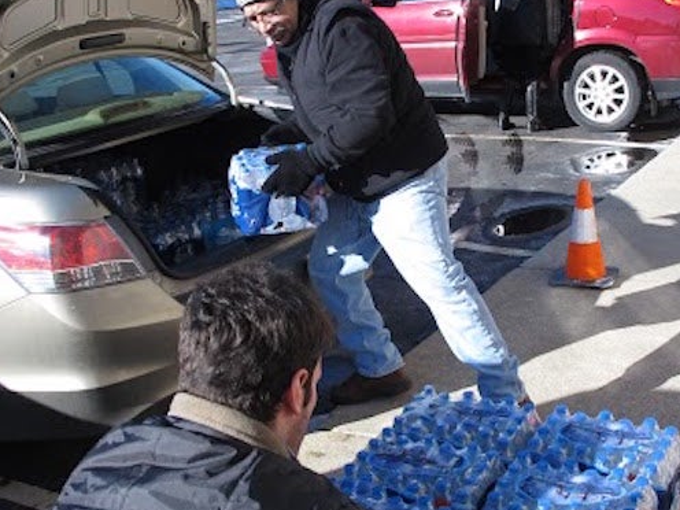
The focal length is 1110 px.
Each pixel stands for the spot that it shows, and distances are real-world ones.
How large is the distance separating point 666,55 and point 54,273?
7.11 m

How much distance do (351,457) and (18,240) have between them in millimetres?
1394

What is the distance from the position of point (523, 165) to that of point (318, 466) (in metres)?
5.30

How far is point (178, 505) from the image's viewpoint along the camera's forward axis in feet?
5.51

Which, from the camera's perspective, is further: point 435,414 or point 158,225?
point 158,225

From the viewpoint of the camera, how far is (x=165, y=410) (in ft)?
12.9

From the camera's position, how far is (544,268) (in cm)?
606

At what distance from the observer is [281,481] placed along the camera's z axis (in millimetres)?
1723

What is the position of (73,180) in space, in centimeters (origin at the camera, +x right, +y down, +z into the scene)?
(-86, -24, 367)

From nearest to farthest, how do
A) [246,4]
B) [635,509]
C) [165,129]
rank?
1. [635,509]
2. [246,4]
3. [165,129]

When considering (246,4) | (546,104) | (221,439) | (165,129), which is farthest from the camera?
(546,104)

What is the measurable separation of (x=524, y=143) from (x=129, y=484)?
8318 millimetres

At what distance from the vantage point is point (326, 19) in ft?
12.3

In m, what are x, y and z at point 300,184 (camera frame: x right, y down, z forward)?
(-0.13, -0.25, 3.91)

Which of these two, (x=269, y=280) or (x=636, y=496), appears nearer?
(x=269, y=280)

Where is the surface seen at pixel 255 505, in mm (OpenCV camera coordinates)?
(-127, 377, 1671)

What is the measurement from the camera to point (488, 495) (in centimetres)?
280

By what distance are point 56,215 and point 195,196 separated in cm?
145

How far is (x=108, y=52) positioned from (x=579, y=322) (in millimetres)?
2450

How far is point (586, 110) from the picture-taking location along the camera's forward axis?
9.98 m

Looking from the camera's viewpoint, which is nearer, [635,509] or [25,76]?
[635,509]

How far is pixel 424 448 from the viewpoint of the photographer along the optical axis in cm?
300

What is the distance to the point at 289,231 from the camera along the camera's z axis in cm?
426
